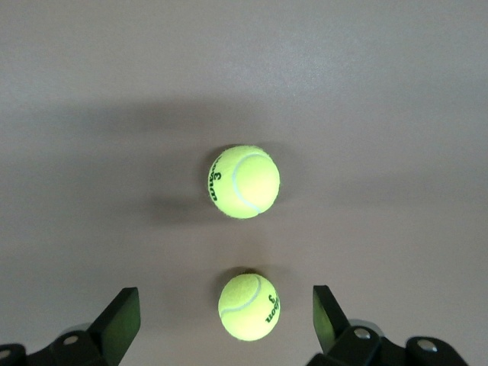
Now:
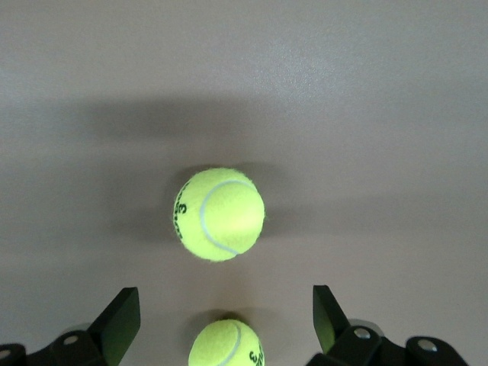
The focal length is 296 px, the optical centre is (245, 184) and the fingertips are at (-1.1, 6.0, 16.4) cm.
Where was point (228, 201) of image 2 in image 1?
[253, 169]
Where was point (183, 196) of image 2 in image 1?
[217, 167]
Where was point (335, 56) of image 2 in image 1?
[333, 54]
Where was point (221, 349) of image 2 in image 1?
[246, 293]
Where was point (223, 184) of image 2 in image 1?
[248, 156]
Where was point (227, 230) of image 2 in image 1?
[253, 192]
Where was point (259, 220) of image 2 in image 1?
[276, 185]
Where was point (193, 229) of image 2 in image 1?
[226, 191]
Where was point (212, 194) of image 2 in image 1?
[241, 164]
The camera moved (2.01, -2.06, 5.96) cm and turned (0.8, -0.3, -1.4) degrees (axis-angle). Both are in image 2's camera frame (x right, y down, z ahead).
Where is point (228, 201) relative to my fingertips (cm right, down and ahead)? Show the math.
Match in image 1: (253, 169)
Lens distortion: small
Corrected for the turn = (253, 169) rotated by (-0.8, 0.3, 1.4) degrees = (255, 173)
Parallax in y = 173 - 201 = -28 px
Pixels from centre = 173 - 184 = -11 px
Depth = (focal length * move down - pixels from centre * move ahead) / parallax = (296 * (-2.06) - (-11) * 5.96) / (-28) = (-609.76 - (-65.56)) / (-28) = -544.2 / (-28) = 19.4 cm
Right of the camera = (x - centre x) * depth / focal length = (228 - 245) * 19.4 / 296 = -1.1 cm
Down from the camera = (y - centre y) * depth / focal length = (201 - 184) * 19.4 / 296 = 1.1 cm
Offset = (right, down, depth) - fingertips = (-1.1, 1.1, 19.4) - (-1.1, 6.0, 16.4) = (0.0, -4.9, 3.0) cm
Would closing now pinch that exact spot? no
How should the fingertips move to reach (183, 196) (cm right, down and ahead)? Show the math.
Match in image 1: (217, 167)
Lens distortion: small
Corrected for the turn = (217, 167) rotated by (-0.8, 0.3, 1.4) degrees = (219, 170)
Parallax in x = 219 - 183 = 36 px
Pixels from centre = 219 - 245 = -26 px
Depth = (focal length * move right - pixels from centre * move ahead) / parallax = (296 * 2.01 - (-26) * 5.96) / 36 = (594.96 - (-154.96)) / 36 = 749.92 / 36 = 20.8 cm
Right of the camera = (x - centre x) * depth / focal length = (183 - 245) * 20.8 / 296 = -4.4 cm
Down from the camera = (y - centre y) * depth / focal length = (196 - 184) * 20.8 / 296 = 0.8 cm
Offset = (right, down, depth) - fingertips = (-4.4, 0.8, 20.8) - (-1.1, 6.0, 16.4) = (-3.3, -5.2, 4.4) cm
Would closing now pinch that exact spot? no
